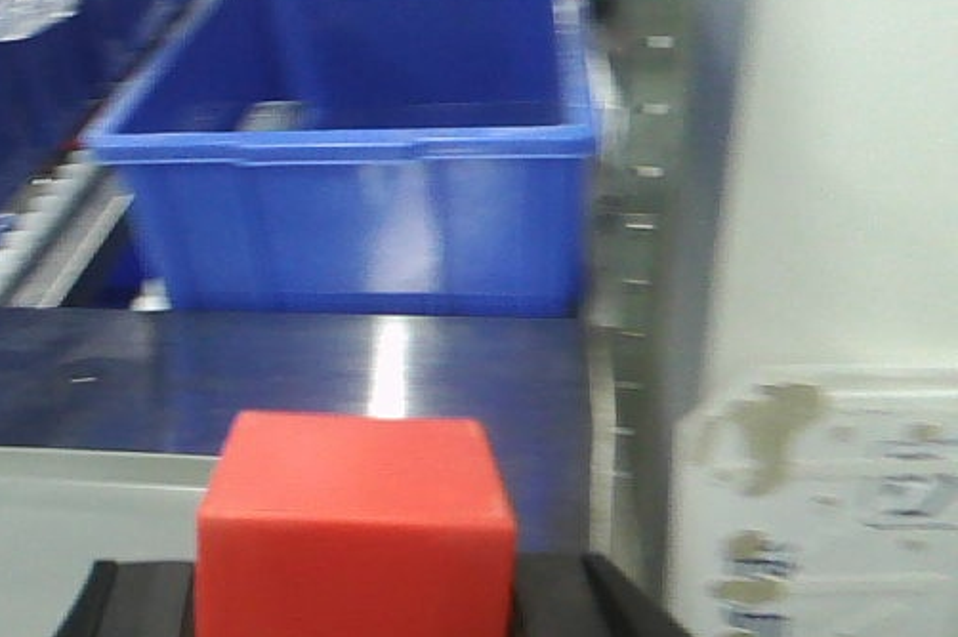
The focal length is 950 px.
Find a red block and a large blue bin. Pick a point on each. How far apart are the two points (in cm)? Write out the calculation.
Red block: at (357, 536), depth ≈ 9.6 cm
Large blue bin: at (416, 184), depth ≈ 62.1 cm
Difference across the image ≈ 14.6 cm
Depth difference = 62.1 - 9.6 = 52.5 cm
Distance = sqrt(difference across the image^2 + depth difference^2) = sqrt(14.6^2 + 52.5^2) = 54.5 cm
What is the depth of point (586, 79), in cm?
63.9
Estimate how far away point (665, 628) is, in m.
0.094
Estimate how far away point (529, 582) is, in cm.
10.9
